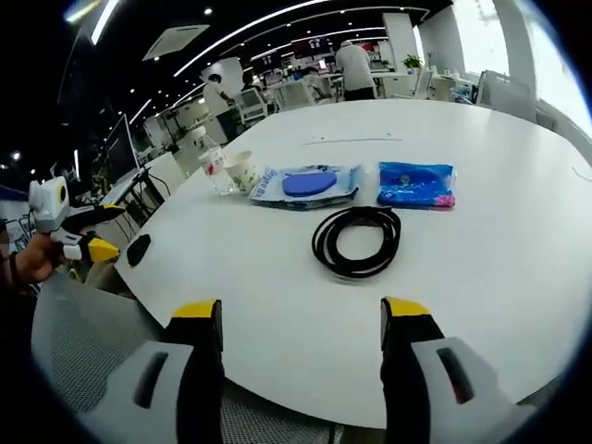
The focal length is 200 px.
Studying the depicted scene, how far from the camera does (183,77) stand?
12.483 ft

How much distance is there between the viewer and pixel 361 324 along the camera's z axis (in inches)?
6.67

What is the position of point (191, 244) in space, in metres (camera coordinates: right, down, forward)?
(-0.214, 0.052, 0.348)

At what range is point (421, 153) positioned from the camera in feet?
1.192

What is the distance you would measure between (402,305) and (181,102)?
6346mm

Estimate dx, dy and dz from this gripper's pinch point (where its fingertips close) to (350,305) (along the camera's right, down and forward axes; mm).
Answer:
(43, 37, 61)

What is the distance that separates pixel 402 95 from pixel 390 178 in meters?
2.752

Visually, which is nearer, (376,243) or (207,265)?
(376,243)

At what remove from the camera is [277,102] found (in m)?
2.862

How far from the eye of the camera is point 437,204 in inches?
9.42

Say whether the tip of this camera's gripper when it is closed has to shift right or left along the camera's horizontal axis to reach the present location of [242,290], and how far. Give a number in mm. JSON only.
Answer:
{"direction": "left", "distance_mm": 86}

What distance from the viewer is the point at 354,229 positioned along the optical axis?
10.39 inches

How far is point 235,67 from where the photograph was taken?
161.41 inches

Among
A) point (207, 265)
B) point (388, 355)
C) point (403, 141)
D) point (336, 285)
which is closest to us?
point (388, 355)

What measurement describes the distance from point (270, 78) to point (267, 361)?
389.9cm

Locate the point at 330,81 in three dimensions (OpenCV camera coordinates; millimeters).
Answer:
(446, -1938, 2254)

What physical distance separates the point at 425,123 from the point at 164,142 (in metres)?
5.939

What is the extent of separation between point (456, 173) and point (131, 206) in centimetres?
214.2

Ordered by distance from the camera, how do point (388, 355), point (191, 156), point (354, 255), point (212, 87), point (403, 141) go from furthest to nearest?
point (191, 156) → point (212, 87) → point (403, 141) → point (354, 255) → point (388, 355)

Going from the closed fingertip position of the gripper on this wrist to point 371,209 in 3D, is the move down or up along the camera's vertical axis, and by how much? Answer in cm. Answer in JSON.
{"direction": "up", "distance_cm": 6.9}

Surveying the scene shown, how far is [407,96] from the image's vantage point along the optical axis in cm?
201.4

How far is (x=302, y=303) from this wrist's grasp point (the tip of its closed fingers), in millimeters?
88

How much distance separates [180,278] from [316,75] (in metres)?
2.514

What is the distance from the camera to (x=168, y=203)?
56.3cm

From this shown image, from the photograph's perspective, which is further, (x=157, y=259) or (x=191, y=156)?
(x=191, y=156)

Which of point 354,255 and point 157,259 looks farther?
point 157,259

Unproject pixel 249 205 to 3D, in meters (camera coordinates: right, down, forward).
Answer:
(-0.101, -0.026, 0.387)
